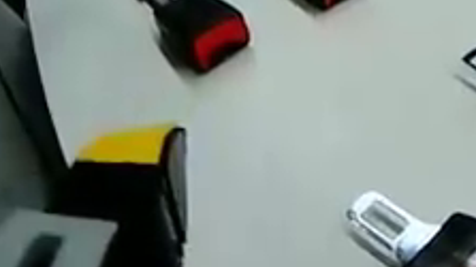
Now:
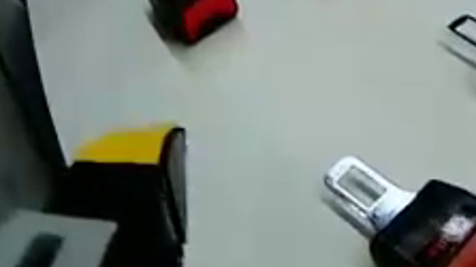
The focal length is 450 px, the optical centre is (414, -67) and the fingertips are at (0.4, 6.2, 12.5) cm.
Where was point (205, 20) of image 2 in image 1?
[217, 48]
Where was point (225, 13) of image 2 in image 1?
[236, 42]
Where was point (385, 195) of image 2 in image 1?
[408, 228]
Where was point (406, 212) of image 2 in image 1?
[431, 245]
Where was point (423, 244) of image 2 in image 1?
out of view
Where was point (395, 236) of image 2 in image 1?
out of view
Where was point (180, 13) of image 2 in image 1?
[191, 41]
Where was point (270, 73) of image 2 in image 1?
[284, 104]
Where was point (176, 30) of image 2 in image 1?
[186, 58]
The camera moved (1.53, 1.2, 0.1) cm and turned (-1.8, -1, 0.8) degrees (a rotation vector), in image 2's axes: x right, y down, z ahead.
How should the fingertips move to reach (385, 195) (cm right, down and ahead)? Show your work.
In image 1: (408, 228)
Lens distortion: too large to triangulate
Depth by eye: about 18.2 cm
Right of the camera: about -1.4 cm
Down from the camera: about 12.1 cm
Offset = (right, down, depth) - fingertips = (-1.4, 12.1, 18.2) - (0.4, 6.2, 12.5) = (-1.8, 5.9, 5.7) cm
Would the fingertips close on that exact spot? no
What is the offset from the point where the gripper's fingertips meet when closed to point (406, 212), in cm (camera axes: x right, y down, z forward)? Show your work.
In image 1: (431, 245)
Lens distortion: too large to triangulate
Depth by eye: about 15.8 cm
Right of the camera: about -0.3 cm
Down from the camera: about 11.4 cm
Offset = (right, down, depth) - fingertips = (-0.3, 11.4, 15.8) - (0.4, 6.2, 12.5) = (-0.7, 5.2, 3.3) cm
Would the fingertips close on that exact spot? no
